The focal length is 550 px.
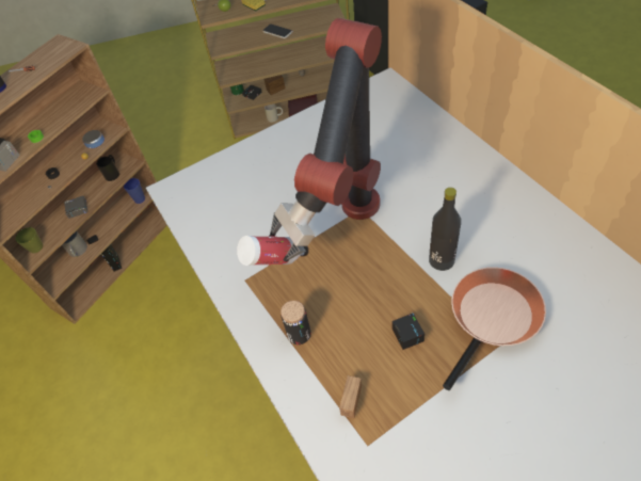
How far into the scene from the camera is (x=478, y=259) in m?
1.603

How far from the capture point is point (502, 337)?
1.445 m

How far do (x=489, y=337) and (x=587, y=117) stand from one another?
0.632 m

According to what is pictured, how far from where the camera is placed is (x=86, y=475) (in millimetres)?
2133

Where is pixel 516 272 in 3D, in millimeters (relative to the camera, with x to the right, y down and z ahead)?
(539, 88, 1511)

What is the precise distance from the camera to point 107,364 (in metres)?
2.416

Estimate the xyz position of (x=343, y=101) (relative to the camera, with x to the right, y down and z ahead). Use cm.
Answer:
(5.3, -31.5, 124.9)

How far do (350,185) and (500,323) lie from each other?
0.580m

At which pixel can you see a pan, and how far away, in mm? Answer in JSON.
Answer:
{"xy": [495, 311], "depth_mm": 1491}

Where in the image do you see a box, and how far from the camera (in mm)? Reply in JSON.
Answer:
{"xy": [407, 331], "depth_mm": 1436}

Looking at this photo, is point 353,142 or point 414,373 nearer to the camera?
point 414,373

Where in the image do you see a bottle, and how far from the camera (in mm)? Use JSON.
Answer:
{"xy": [445, 233], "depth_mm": 1451}

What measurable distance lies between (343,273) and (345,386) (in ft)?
1.225

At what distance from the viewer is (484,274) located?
1536 millimetres

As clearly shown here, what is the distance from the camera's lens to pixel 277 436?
7.047ft

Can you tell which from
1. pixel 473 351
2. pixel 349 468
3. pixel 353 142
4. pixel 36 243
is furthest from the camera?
pixel 36 243

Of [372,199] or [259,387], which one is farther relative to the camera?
[259,387]

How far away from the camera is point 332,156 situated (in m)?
1.223

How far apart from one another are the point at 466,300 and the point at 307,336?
45.1 centimetres

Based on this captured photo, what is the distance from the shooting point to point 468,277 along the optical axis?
152.7 cm
